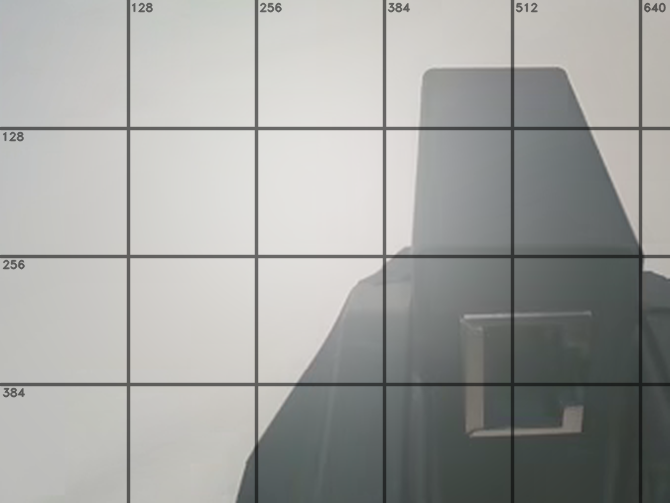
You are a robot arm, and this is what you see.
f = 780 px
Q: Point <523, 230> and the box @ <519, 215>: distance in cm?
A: 0.3 cm
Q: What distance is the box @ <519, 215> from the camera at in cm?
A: 6.9 cm
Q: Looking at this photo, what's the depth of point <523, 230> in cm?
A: 6.7 cm
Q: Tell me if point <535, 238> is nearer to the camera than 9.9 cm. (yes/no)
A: yes
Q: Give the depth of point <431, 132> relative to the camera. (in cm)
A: 8.6 cm
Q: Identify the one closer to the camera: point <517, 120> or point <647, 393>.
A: point <647, 393>
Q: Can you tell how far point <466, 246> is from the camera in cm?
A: 6.6 cm
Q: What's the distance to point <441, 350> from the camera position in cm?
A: 6.9 cm
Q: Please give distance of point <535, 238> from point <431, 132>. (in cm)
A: 2.5 cm
